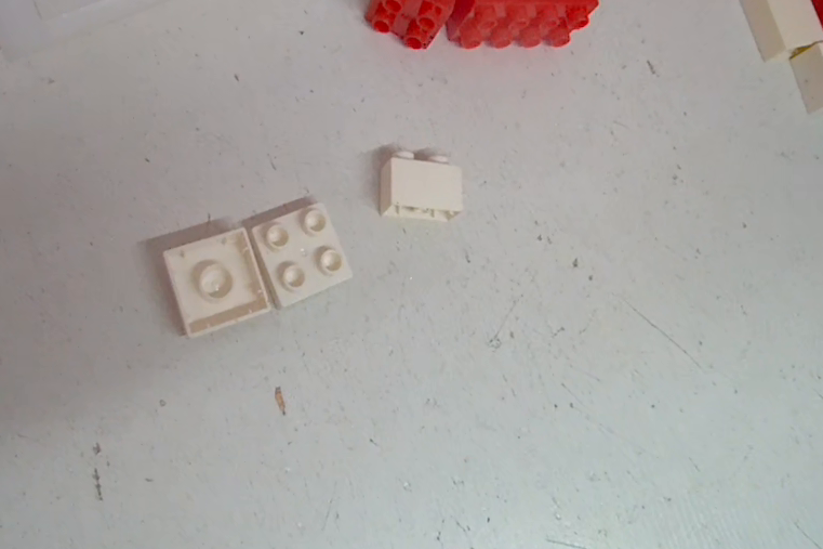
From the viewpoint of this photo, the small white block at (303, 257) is 28.7 cm away.
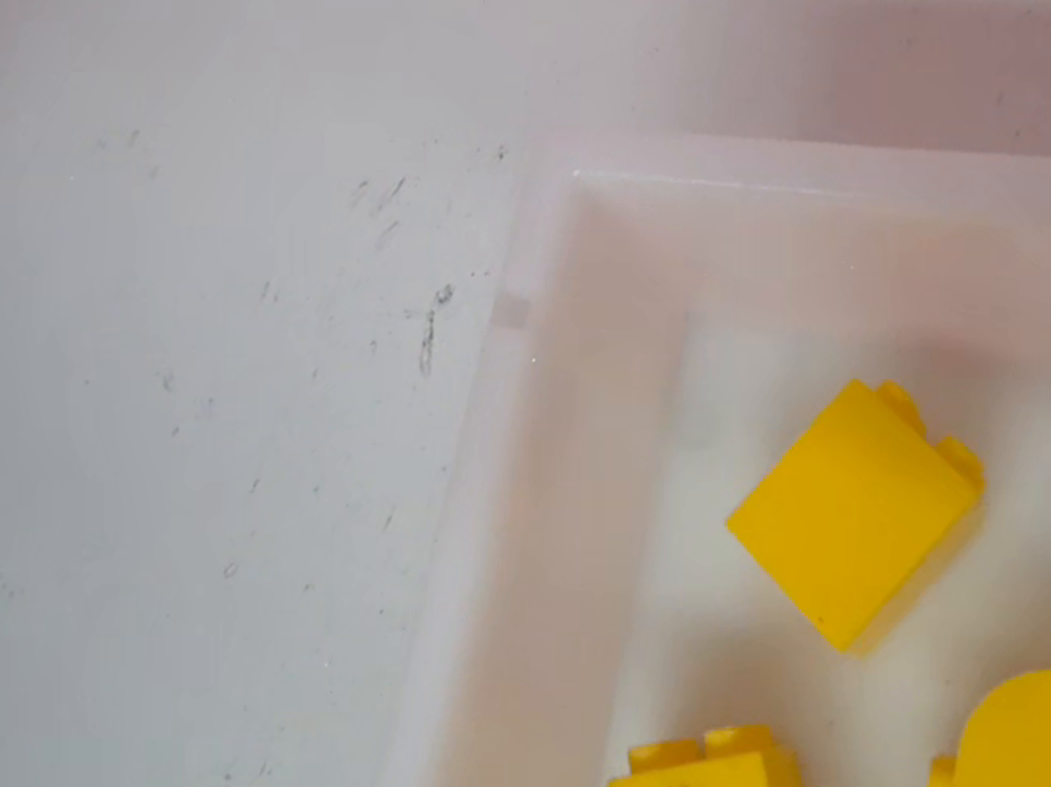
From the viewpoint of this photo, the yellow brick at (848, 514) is 20.6 cm away.
